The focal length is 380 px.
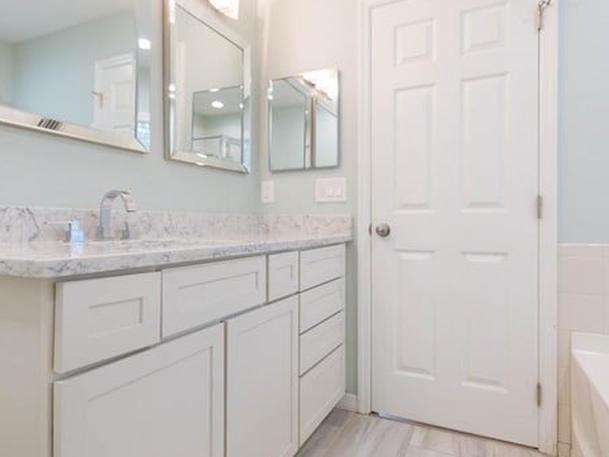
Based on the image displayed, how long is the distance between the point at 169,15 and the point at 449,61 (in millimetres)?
1224

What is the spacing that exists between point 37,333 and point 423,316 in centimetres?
159

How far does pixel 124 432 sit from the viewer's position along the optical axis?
2.35 feet

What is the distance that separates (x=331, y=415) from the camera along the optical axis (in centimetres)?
191

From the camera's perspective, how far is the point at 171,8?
151cm

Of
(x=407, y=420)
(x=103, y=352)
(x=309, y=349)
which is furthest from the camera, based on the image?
(x=407, y=420)

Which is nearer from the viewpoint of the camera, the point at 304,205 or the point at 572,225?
the point at 572,225

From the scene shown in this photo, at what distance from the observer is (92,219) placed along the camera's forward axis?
123cm

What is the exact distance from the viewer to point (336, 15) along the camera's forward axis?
6.52 feet

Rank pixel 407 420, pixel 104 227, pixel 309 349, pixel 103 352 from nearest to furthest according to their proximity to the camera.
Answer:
pixel 103 352 → pixel 104 227 → pixel 309 349 → pixel 407 420

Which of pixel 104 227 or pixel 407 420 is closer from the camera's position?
pixel 104 227

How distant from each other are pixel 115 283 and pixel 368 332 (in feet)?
4.75

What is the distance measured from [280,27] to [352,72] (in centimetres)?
53

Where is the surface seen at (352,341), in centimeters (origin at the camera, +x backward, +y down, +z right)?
(-195, 57, 24)

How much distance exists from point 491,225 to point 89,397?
63.2 inches

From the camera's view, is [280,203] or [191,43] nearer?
[191,43]

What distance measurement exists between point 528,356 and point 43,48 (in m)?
2.09

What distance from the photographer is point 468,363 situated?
1746 millimetres

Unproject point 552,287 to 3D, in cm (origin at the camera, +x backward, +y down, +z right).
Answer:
(-161, 24, 101)

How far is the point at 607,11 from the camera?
1.54 m

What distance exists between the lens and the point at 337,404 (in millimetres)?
1945

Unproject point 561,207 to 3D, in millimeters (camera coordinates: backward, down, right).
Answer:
(-1598, -87, 1045)

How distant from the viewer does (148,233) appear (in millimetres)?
1441
